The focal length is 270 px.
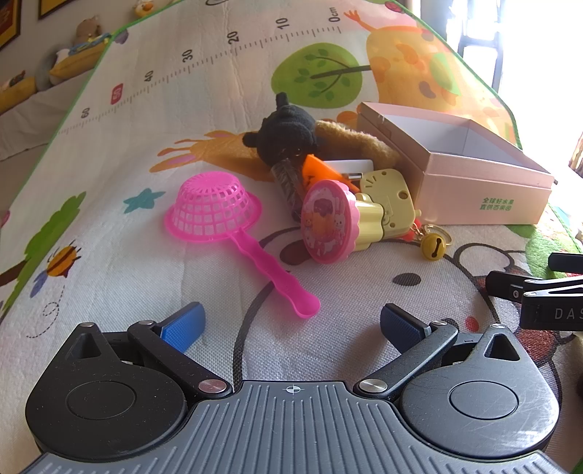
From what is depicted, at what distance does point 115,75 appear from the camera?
18.18 inches

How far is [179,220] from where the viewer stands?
19.2 cm

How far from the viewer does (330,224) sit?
0.538 ft

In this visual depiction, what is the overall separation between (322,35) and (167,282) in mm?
489

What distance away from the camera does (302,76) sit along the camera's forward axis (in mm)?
416

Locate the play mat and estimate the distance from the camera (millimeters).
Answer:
[109,255], 176 millimeters

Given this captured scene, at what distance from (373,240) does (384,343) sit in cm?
7.0

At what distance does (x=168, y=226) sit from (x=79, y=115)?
567 millimetres

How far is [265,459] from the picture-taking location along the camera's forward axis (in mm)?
39

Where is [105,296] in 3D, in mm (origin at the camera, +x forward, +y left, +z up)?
(147, 123, -37)

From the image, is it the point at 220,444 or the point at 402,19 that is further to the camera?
the point at 402,19

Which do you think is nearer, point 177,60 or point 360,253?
point 360,253

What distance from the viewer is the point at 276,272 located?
16.6 centimetres

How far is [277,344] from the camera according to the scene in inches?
5.38

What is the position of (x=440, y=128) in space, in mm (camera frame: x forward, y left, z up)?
(342, -223, 169)

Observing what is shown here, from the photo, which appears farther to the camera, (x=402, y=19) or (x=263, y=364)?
(x=402, y=19)

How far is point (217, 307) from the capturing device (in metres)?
0.15

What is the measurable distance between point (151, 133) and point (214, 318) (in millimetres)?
446
